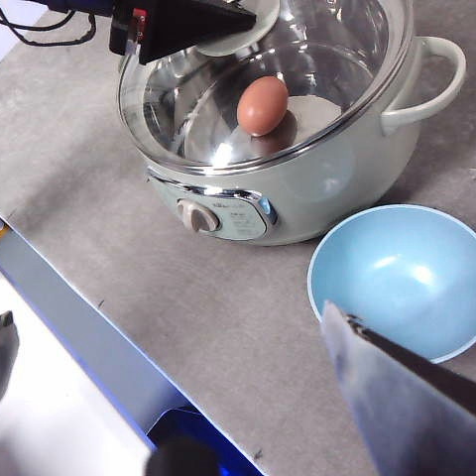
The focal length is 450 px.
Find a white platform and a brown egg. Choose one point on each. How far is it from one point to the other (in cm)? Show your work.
White platform: at (50, 398), depth ~ 45.4 cm
Brown egg: at (262, 105), depth ~ 39.8 cm
Gap in the image plane ~ 34.7 cm
Depth gap = 45.4 - 39.8 = 5.6 cm
Distance = sqrt(gap in the image plane**2 + depth gap**2) = sqrt(34.7**2 + 5.6**2) = 35.1 cm
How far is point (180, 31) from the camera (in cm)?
37.7
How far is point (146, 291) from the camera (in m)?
0.463
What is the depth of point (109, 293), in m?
0.482
